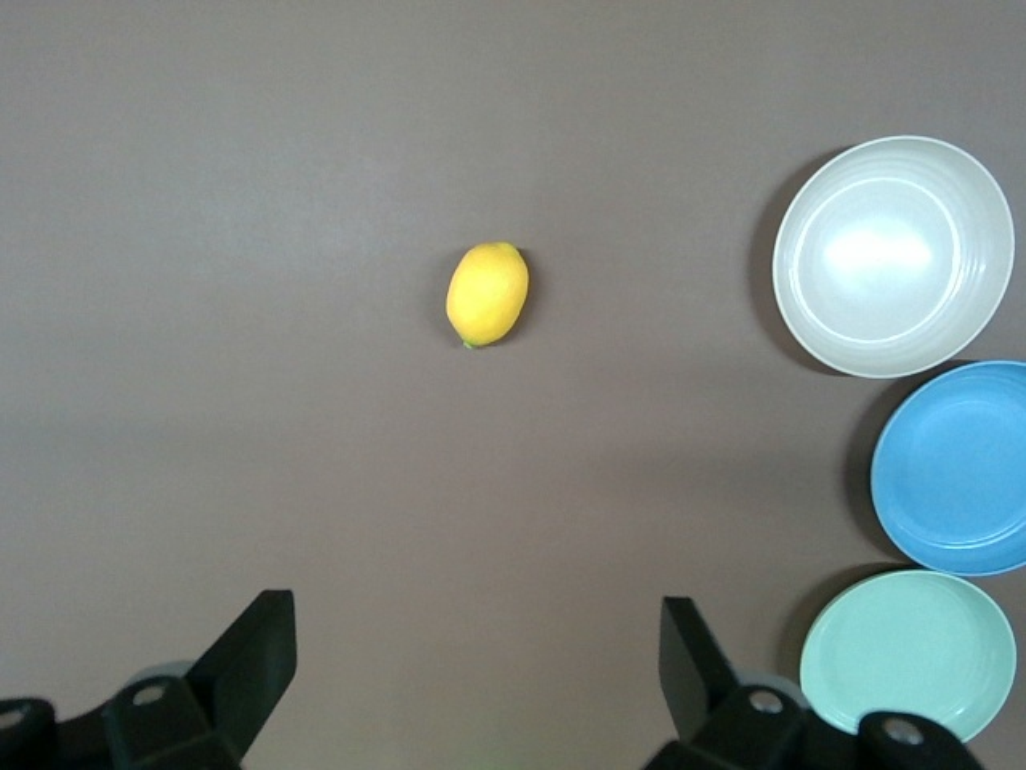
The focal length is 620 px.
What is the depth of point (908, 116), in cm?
51.5
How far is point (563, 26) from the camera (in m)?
0.511
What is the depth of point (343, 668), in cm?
62.0
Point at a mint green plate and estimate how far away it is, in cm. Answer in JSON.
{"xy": [914, 640], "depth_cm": 58.9}
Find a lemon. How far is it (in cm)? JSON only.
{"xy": [486, 297], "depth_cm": 49.0}
